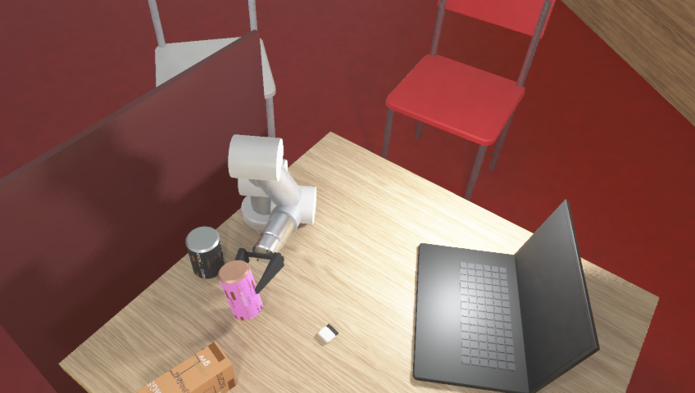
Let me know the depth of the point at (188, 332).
1.158 m

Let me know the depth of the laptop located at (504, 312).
1.216 m

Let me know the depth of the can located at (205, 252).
1.177 m

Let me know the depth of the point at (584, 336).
0.972 m

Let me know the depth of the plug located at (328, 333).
1.163 m

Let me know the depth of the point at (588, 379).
1.130 m

